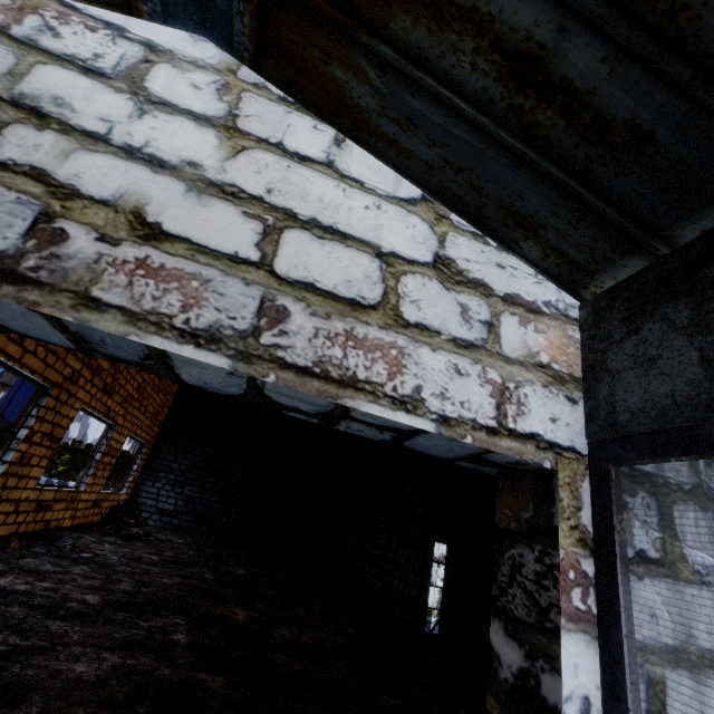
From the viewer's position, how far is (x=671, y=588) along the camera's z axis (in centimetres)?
110

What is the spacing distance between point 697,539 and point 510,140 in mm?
1451

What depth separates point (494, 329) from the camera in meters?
1.27

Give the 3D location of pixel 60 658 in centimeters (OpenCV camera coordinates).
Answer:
(-315, 320, 379)

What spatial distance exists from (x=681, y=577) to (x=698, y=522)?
220mm

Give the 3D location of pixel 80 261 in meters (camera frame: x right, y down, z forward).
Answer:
(-0.73, -0.25, 0.94)

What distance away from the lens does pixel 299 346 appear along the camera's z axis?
103 centimetres

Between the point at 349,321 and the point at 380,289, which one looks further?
the point at 380,289

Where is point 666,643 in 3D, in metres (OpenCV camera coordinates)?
(0.89, 0.82, 1.03)

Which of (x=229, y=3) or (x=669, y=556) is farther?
(x=229, y=3)

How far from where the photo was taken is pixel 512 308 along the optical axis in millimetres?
1329

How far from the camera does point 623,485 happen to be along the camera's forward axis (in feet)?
3.88

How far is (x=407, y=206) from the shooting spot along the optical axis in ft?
4.47

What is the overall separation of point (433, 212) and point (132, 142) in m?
1.04

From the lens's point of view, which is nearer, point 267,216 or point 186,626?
point 267,216

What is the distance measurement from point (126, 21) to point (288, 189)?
34.4 inches

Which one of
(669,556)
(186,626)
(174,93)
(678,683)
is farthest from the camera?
(186,626)

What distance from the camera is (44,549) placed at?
7.72m

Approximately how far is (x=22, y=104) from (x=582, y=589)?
7.07ft

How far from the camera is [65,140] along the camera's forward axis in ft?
3.46

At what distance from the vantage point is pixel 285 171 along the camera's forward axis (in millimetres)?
1252

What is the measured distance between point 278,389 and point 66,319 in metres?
0.54

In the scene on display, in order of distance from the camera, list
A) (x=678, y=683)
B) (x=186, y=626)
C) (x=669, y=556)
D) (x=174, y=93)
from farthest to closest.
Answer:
(x=186, y=626) → (x=174, y=93) → (x=669, y=556) → (x=678, y=683)
